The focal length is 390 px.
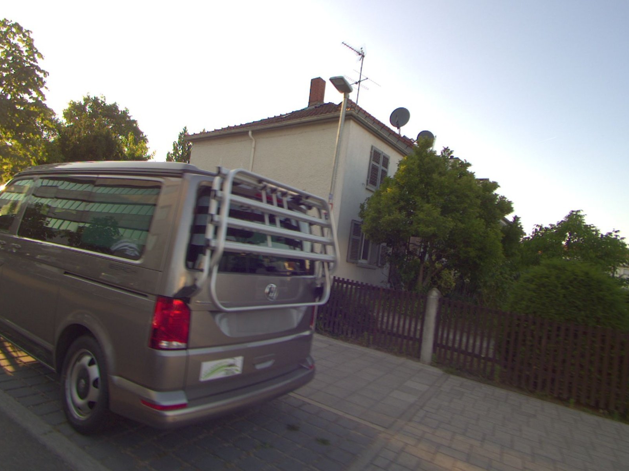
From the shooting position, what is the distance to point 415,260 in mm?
11385

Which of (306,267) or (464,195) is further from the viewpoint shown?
(464,195)

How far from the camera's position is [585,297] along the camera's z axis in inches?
216

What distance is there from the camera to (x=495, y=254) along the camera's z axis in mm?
9810

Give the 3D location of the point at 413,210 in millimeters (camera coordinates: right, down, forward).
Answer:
(2664, -651, 10649)

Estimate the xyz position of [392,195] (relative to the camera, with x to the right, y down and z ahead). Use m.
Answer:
(1.96, -0.97, 10.04)

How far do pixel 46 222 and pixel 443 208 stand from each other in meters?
9.68

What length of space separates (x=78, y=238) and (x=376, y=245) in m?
12.2

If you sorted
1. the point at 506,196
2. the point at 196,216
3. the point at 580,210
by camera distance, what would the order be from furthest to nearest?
1. the point at 580,210
2. the point at 506,196
3. the point at 196,216

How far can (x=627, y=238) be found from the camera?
19.2 metres

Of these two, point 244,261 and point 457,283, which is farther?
point 457,283

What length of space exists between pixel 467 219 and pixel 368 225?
2.50 meters

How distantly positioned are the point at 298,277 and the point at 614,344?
181 inches

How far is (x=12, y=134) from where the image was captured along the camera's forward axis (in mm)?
6338

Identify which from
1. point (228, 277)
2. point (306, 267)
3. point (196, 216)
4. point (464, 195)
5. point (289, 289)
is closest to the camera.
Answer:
point (196, 216)

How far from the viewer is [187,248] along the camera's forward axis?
7.84 feet

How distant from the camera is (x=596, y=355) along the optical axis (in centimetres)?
531

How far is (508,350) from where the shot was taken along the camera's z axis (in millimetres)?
5909

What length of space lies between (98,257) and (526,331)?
564 centimetres

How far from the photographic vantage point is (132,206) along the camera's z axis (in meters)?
2.62

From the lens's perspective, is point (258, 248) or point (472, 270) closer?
point (258, 248)

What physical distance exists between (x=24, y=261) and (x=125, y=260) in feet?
5.03

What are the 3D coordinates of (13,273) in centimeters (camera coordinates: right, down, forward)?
(-275, 34, 339)
